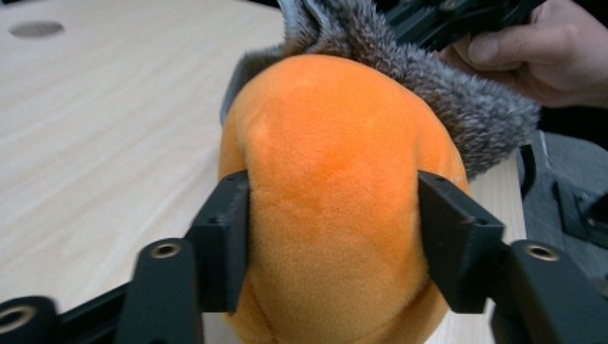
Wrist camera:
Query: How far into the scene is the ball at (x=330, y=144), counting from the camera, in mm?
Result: 85 mm
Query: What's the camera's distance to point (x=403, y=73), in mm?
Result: 145 mm
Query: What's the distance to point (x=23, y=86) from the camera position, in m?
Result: 0.271 m
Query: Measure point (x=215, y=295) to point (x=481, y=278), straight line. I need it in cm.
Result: 6.1 cm
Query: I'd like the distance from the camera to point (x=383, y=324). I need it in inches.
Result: 3.3 in
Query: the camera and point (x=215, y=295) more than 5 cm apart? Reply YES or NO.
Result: YES
